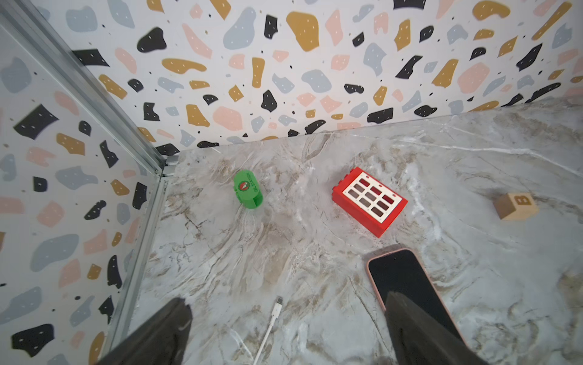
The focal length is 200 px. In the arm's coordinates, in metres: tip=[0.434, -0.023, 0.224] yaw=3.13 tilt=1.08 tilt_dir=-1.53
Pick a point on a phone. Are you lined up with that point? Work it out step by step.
Phone: pixel (395, 270)
Spot straight below the gripper: (302, 329)
Error right in the image ~ 0.133 m
Error up in the image ~ 0.064 m
Image right, in the arm's axes = (cos(yaw), sin(yaw)) = (cos(3.13), sin(3.13)) = (-1.000, 0.012)
Image up, in the arm's axes = (-sin(yaw), cos(yaw)) = (-0.012, -1.000)
Move = error right * image right + error up * image up = 0.133 * (-1.000, 0.012) + 0.064 * (-0.012, -1.000) = (-0.134, -0.062) m
Target = tip + move = (0.434, -0.023) + (-0.134, -0.062) = (0.300, -0.085) m
Distance to move = sqrt((-0.134)**2 + (-0.062)**2) = 0.148 m
Lined up (within 0.02 m)? 0.148 >= 0.02, so no
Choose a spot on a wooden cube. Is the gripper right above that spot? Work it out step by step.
Wooden cube: pixel (515, 206)
Spot straight below the gripper: (302, 329)
Error right in the image ~ 0.316 m
Error up in the image ~ 0.139 m
Image right, in the arm's axes = (cos(yaw), sin(yaw)) = (cos(3.13), sin(3.13)) = (-1.000, 0.012)
Image up, in the arm's axes = (-sin(yaw), cos(yaw)) = (-0.012, -1.000)
Move = error right * image right + error up * image up = 0.316 * (-1.000, 0.012) + 0.139 * (-0.012, -1.000) = (-0.318, -0.135) m
Target = tip + move = (0.434, -0.023) + (-0.318, -0.135) = (0.116, -0.158) m
Distance to move = sqrt((-0.318)**2 + (-0.135)**2) = 0.345 m
Lined up (within 0.02 m)? 0.345 >= 0.02, so no
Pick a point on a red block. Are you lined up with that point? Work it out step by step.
Red block: pixel (373, 204)
Spot straight below the gripper: (302, 329)
Error right in the image ~ 0.117 m
Error up in the image ~ 0.150 m
Image right, in the arm's axes = (cos(yaw), sin(yaw)) = (cos(3.13), sin(3.13)) = (-1.000, 0.012)
Image up, in the arm's axes = (-sin(yaw), cos(yaw)) = (-0.012, -1.000)
Move = error right * image right + error up * image up = 0.117 * (-1.000, 0.012) + 0.150 * (-0.012, -1.000) = (-0.119, -0.149) m
Target = tip + move = (0.434, -0.023) + (-0.119, -0.149) = (0.315, -0.172) m
Distance to move = sqrt((-0.119)**2 + (-0.149)**2) = 0.191 m
Lined up (within 0.02 m)? 0.191 >= 0.02, so no
